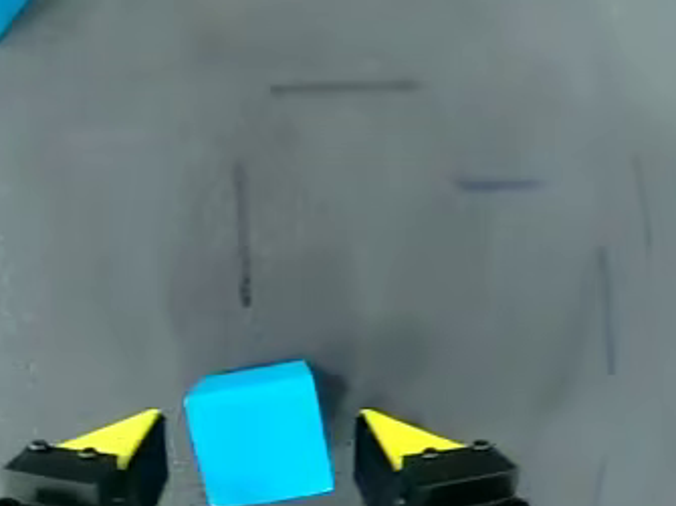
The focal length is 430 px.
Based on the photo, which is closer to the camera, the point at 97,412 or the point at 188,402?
the point at 188,402

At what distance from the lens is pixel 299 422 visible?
0.089m

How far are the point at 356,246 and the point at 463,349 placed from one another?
4.6 centimetres

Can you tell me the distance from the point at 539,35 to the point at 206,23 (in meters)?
0.133

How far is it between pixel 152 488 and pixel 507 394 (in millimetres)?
110

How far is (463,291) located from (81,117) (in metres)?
0.137

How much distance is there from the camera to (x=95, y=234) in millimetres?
116

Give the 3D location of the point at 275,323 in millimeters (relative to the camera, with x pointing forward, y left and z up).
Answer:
(121, 18, -20)

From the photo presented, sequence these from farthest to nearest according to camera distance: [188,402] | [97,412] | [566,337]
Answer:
[566,337], [97,412], [188,402]

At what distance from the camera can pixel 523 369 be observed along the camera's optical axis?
0.423 ft

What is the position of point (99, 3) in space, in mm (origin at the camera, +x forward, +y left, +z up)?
(126, 88, 100)

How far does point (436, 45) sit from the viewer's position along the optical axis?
0.140 meters

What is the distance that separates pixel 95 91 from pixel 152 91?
2.2 cm

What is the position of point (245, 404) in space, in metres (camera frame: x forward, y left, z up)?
(0.088, 0.020, -0.033)

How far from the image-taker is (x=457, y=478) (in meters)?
0.069

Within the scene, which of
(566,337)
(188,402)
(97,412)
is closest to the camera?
(188,402)

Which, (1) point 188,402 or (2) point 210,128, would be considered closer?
(1) point 188,402

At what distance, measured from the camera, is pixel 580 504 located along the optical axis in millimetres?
127

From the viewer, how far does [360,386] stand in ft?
0.399

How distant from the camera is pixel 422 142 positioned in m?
0.134

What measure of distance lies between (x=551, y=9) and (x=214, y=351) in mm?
196

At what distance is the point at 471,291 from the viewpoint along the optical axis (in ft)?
0.425

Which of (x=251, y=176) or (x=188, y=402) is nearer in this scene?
(x=188, y=402)
